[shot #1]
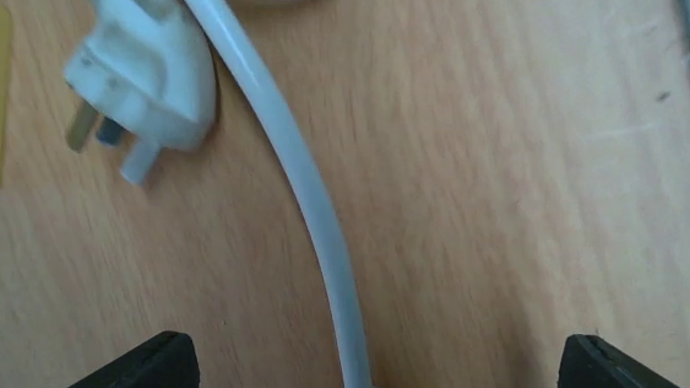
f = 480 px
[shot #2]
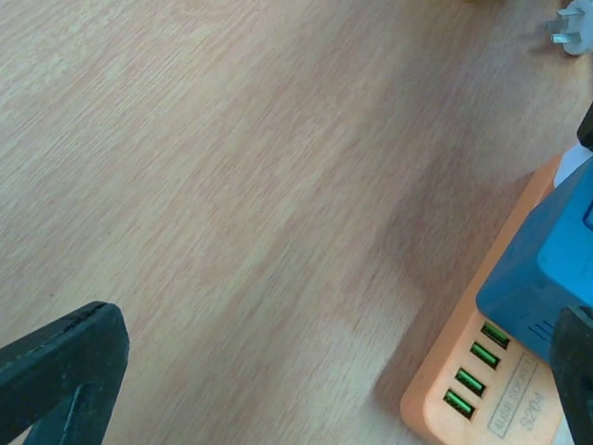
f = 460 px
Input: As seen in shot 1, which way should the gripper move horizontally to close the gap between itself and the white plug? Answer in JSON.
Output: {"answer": "left"}
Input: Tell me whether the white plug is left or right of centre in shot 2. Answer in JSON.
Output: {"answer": "right"}
